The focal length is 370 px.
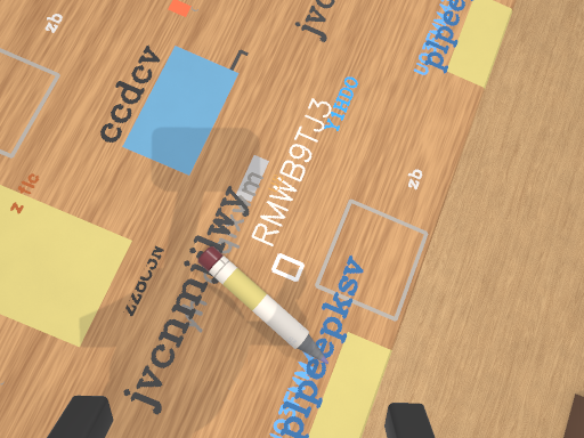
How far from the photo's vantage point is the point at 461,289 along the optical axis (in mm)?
1156

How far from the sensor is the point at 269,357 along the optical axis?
0.23 m

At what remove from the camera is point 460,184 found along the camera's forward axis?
120.5 centimetres

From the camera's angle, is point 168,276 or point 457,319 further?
point 457,319

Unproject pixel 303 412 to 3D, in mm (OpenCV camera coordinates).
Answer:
(7, 117, 224)

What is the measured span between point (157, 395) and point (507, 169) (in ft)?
4.30

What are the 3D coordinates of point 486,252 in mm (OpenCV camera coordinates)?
(622, 108, 1180)

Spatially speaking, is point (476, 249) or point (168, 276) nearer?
point (168, 276)

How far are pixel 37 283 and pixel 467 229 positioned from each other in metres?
1.20

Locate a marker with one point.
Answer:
[259,302]

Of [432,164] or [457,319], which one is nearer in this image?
[432,164]

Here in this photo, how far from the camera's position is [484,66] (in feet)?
0.87

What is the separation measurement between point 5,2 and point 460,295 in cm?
121.9

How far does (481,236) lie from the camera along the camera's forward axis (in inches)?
46.68

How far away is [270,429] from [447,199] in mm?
1119

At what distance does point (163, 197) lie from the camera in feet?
0.77

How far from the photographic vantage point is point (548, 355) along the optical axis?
1.15m

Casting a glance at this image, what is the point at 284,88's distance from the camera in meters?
0.25
